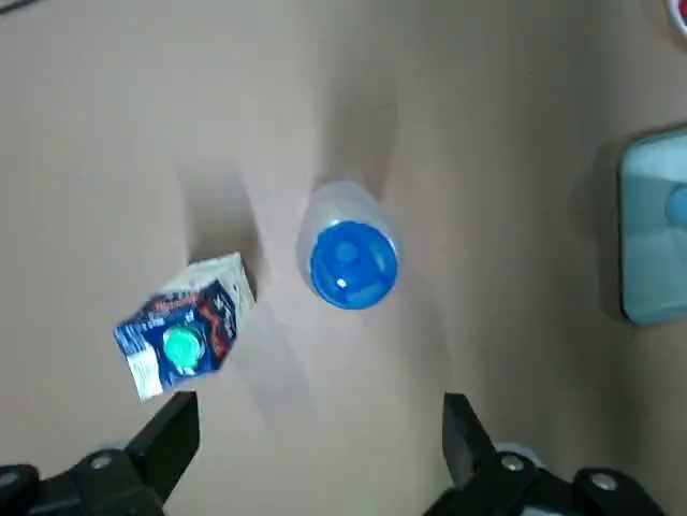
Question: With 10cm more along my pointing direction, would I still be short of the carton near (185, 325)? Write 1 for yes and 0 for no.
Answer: 1

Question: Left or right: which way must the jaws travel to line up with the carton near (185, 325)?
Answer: Left

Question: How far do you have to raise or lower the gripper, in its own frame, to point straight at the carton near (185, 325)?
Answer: 2.9cm down

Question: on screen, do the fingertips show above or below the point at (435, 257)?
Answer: Below

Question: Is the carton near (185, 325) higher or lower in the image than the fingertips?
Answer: Higher

